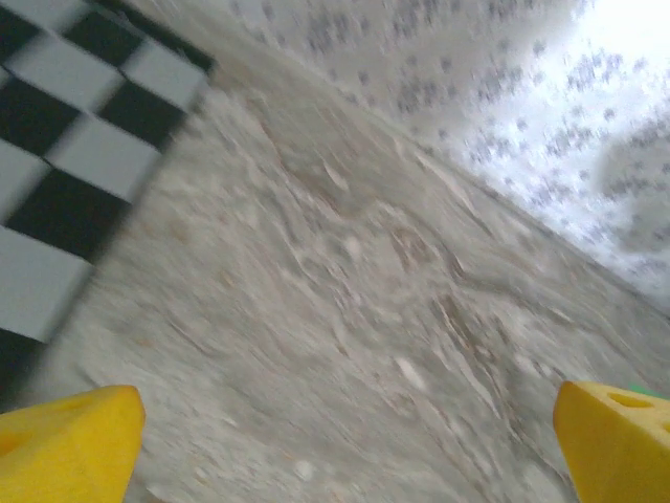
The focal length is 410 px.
how far away is the surface at column 433, row 80 from the camera in this shot
(Unit: centimetres) A rough figure will do. 43
For the surface at column 574, row 169 and the surface at column 211, row 437, whose distance to the camera is larger? surface at column 574, row 169
Who is nearer to the camera, the surface at column 200, row 422 or the surface at column 574, row 462? surface at column 574, row 462
How far off is the checkered board @ column 73, row 136 from whoever took this picture in centimetres? A rough figure will do. 21
please estimate depth for the surface at column 89, row 110
(Unit: centimetres) A rough figure will do. 22
Tell me the distance from the camera to the surface at column 79, row 356. (Unit: centimetres) A rough figure will do. 21
